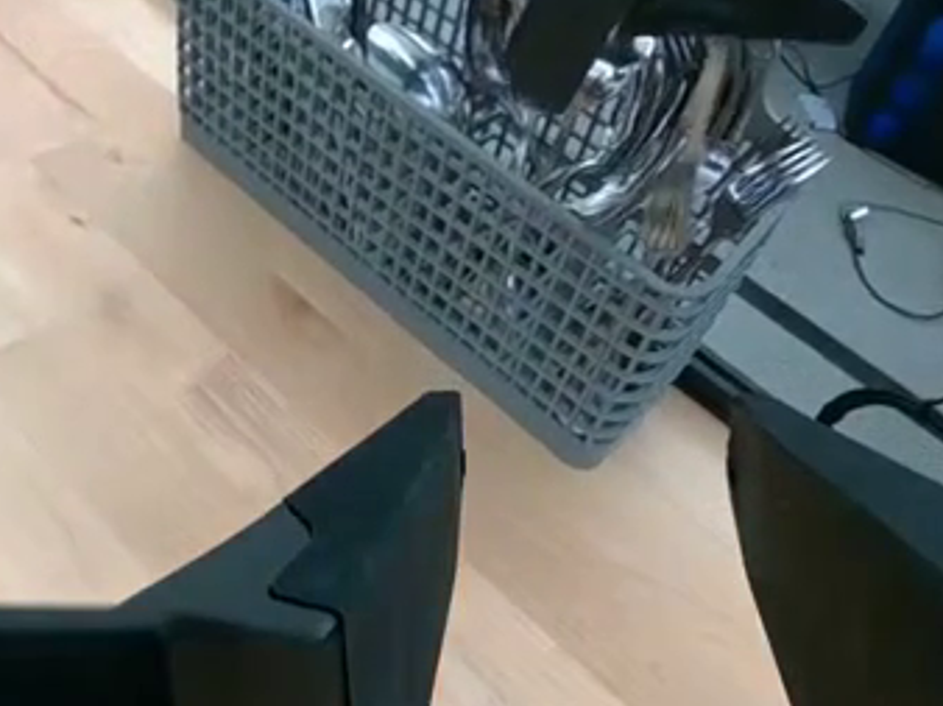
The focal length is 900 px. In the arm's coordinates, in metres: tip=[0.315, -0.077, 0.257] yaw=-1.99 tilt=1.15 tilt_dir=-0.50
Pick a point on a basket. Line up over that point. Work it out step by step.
Basket: at (428, 202)
Spot straight below the gripper: below the picture
Gap right in the picture ≈ -0.016 m
Gap up in the picture ≈ 0.245 m
Picture right, in the arm's axes = (cos(yaw), sin(yaw)) = (cos(-1.99), sin(-1.99)) = (-0.407, -0.913)
Picture up, in the arm's axes = (-sin(yaw), cos(yaw)) = (0.913, -0.407)
Move = gap right × picture right + gap up × picture up = -0.016 × (-0.407, -0.913) + 0.245 × (0.913, -0.407) = (0.230, -0.085) m
Goal = tip + move = (0.315, -0.077) + (0.230, -0.085) = (0.545, -0.162) m
Distance to move = √(0.230² + (-0.085)²) = 0.245 m
Lined up to begin with (within 0.02 m)? 0.245 ≥ 0.02, so no
